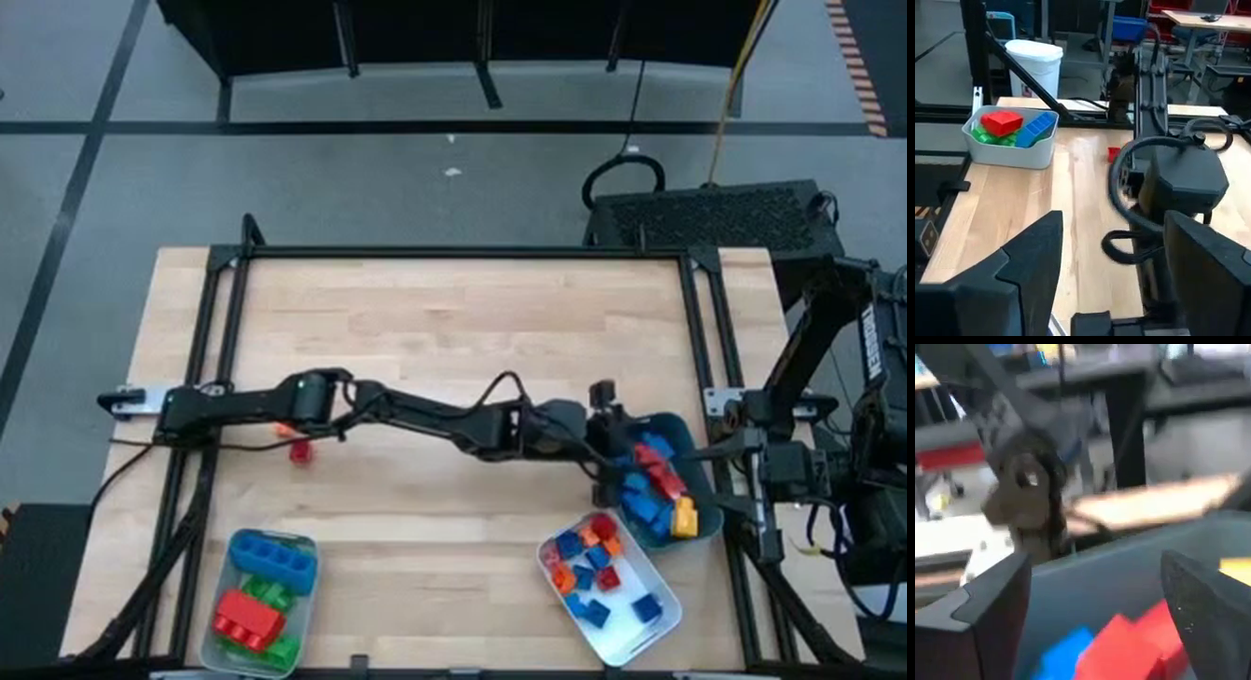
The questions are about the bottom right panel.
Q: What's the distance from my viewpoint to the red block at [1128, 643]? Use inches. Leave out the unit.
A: 6.7
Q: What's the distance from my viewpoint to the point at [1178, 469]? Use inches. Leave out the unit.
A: 93.0
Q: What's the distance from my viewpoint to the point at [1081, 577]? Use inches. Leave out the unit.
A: 8.2
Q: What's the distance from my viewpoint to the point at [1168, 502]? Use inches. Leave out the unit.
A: 15.5
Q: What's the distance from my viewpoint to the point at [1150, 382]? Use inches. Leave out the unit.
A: 25.4
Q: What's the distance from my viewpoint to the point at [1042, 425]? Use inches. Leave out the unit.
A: 8.8
